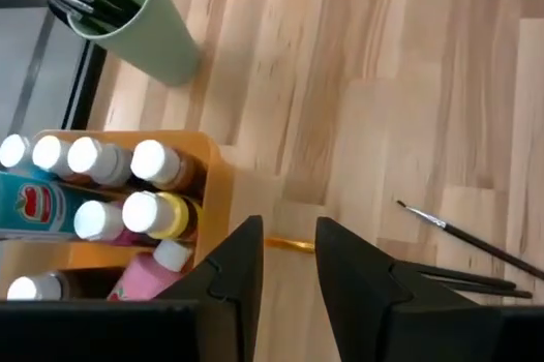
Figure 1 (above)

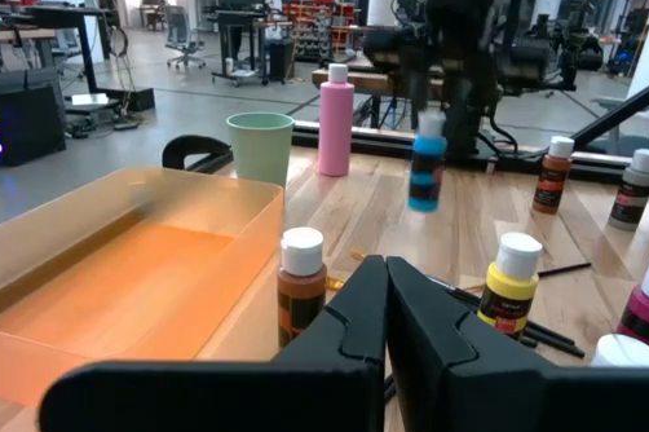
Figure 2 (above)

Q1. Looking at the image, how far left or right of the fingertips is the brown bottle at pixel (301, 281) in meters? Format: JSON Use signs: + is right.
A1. {"right_m": -0.038}

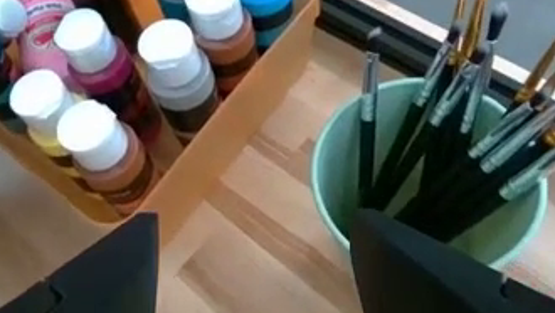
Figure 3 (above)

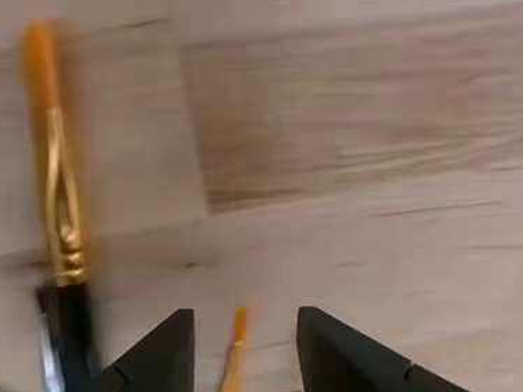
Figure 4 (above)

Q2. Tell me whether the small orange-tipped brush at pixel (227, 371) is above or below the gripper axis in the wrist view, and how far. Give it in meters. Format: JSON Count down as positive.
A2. {"down_m": 0.018}

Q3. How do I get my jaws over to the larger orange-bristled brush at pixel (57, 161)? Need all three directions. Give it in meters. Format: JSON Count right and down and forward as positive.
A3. {"right_m": -0.045, "down_m": -0.038, "forward_m": 0.006}

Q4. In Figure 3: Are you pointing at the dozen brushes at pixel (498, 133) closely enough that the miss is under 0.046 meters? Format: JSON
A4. {"result": false}

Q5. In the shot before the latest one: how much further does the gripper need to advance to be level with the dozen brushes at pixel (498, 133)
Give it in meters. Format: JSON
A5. {"result_m": 0.091}

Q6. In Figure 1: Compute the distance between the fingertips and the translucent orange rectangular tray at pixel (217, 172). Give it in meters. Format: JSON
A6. {"result_m": 0.166}

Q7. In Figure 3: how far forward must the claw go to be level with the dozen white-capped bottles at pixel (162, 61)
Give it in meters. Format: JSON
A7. {"result_m": 0.157}

